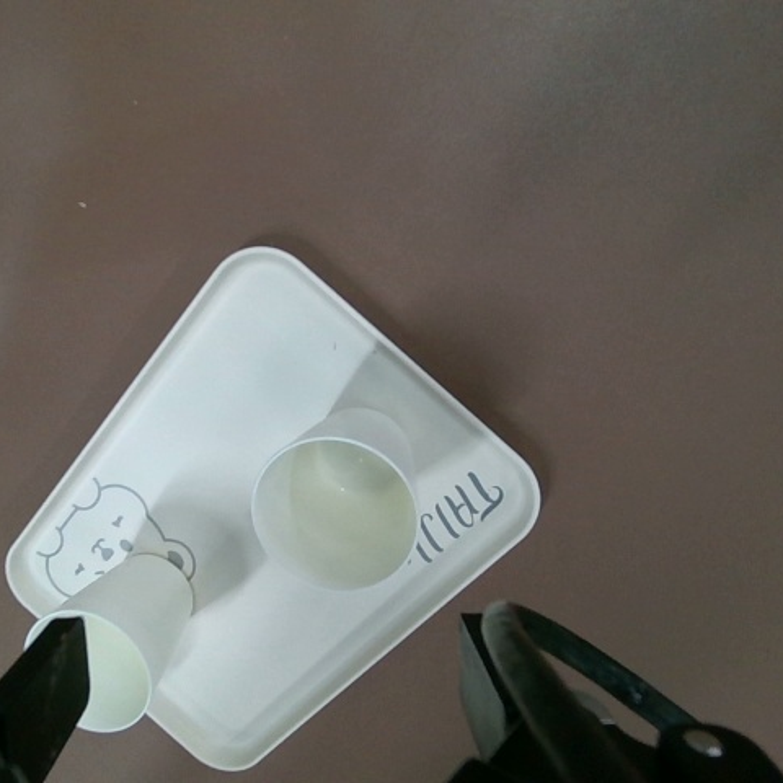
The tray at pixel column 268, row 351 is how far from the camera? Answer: 35.5 cm
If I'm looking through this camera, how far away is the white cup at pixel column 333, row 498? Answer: 35.3 cm
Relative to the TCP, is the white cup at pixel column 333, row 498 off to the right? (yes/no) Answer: Yes
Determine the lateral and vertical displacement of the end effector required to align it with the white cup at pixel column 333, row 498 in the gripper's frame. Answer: 2.4 cm right, then 2.0 cm down
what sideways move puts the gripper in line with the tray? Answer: 1.3 cm left
